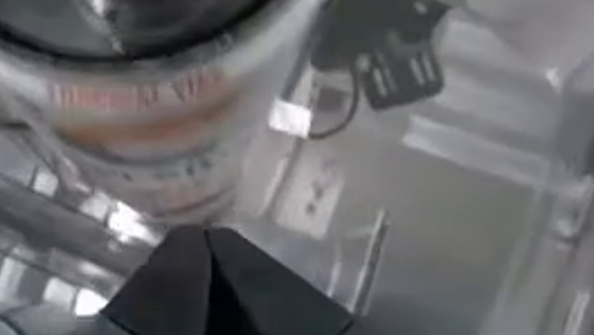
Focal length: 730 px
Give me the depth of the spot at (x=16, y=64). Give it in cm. 7.3 centimeters
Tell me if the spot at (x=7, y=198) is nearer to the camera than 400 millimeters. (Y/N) Y
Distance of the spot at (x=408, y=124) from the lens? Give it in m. 0.247 meters
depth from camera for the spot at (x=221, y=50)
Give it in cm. 7.9 centimeters
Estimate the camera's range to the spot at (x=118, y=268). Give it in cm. 22.2 centimeters
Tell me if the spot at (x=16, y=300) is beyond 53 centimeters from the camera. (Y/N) N
